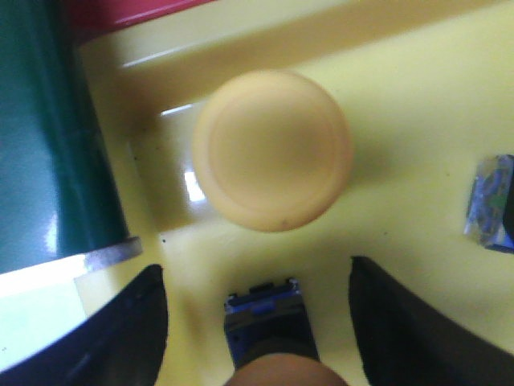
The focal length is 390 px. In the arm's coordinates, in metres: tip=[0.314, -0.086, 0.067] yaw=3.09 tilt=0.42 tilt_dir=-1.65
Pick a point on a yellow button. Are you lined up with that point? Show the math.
Yellow button: at (271, 146)
Where the gripper would land: (262, 265)
Offset right in the image ≈ 0.003 m
Offset up in the image ≈ 0.039 m
Image right, in the arm's axes = (cos(yaw), sin(yaw)) = (cos(3.09), sin(3.09)) = (-0.999, 0.052)
Image up, in the arm's axes = (-sin(yaw), cos(yaw)) = (-0.052, -0.999)
Move = offset right × image right + offset up × image up = 0.003 × (-0.999, 0.052) + 0.039 × (-0.052, -0.999) = (-0.005, -0.039) m
Goal = tip + move = (0.314, -0.086) + (-0.005, -0.039) = (0.309, -0.125) m
Length of the move = √((-0.005)² + (-0.039)²) = 0.039 m
Lined up (within 0.02 m)? 0.039 ≥ 0.02, so no
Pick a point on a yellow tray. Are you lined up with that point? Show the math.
Yellow tray: at (418, 72)
Where the gripper would land: (262, 265)
Offset right in the image ≈ 0.070 m
Offset up in the image ≈ 0.081 m
Image right, in the arm's axes = (cos(yaw), sin(yaw)) = (cos(3.09), sin(3.09)) = (-0.999, 0.052)
Image up, in the arm's axes = (-sin(yaw), cos(yaw)) = (-0.052, -0.999)
Move = offset right × image right + offset up × image up = 0.070 × (-0.999, 0.052) + 0.081 × (-0.052, -0.999) = (-0.074, -0.077) m
Goal = tip + move = (0.314, -0.086) + (-0.074, -0.077) = (0.240, -0.163) m
Length of the move = √((-0.074)² + (-0.077)²) = 0.107 m
Lined up (within 0.02 m)? 0.107 ≥ 0.02, so no
